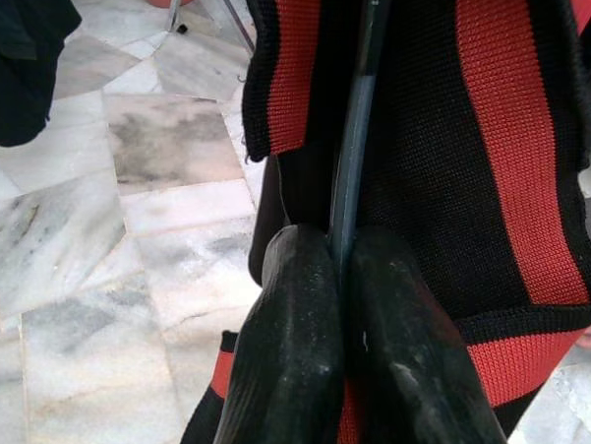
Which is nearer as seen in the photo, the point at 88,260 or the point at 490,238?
the point at 490,238

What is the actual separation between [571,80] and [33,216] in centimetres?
114.6

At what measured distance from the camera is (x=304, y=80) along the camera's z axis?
0.090 m

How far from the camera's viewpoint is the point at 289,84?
8.9 cm

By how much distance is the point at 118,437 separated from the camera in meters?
0.759

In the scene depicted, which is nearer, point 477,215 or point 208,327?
point 477,215

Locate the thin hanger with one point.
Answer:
[353,129]

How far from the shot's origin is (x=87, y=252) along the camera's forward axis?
0.940 m

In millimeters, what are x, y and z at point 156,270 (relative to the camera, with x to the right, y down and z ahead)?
(-320, 111, 923)

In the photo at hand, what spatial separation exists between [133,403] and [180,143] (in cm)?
65.3

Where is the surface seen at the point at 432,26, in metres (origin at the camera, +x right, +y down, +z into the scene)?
(0.028, -0.040, 0.079)

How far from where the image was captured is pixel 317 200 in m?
0.102

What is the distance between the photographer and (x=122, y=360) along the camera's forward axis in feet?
2.714

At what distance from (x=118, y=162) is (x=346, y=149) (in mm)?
1096

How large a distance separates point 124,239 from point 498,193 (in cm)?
98.4

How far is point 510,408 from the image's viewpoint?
0.303ft

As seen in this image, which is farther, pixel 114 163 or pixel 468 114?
pixel 114 163

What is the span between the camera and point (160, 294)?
89.6cm
